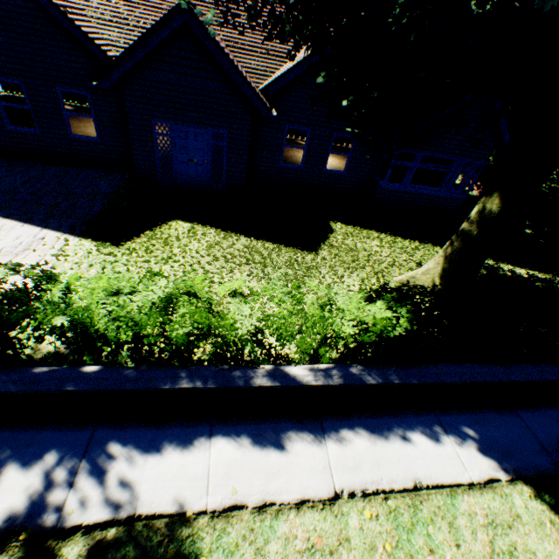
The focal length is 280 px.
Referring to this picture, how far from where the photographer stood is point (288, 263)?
26.7 ft

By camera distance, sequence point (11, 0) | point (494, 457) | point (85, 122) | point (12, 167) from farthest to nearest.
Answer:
1. point (85, 122)
2. point (12, 167)
3. point (11, 0)
4. point (494, 457)

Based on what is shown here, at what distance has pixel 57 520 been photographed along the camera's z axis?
10.7 feet

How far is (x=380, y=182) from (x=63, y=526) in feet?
44.6

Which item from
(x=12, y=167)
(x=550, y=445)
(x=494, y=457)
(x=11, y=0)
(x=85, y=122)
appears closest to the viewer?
(x=494, y=457)

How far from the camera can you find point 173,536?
3.31 metres

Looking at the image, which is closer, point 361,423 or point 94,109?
point 361,423

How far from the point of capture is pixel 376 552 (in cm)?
351

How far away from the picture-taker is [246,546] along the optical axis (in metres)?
3.35

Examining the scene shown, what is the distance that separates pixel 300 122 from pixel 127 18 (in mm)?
6791

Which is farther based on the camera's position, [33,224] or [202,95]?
[202,95]

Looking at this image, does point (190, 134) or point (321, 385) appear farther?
point (190, 134)

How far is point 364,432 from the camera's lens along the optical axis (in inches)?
183

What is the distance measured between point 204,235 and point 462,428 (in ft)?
25.3

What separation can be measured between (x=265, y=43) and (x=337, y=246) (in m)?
8.33

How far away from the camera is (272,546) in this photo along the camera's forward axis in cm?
339

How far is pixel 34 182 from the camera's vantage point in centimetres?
942

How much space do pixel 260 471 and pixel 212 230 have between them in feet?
22.4

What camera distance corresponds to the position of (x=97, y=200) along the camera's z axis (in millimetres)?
9180

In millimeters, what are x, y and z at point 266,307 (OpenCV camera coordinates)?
(-302, 657, 6676)

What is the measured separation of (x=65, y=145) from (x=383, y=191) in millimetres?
12888

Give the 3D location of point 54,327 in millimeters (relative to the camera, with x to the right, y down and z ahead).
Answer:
(-2875, 608, 3572)

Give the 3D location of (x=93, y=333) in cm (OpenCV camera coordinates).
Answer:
(-238, 69, 359)
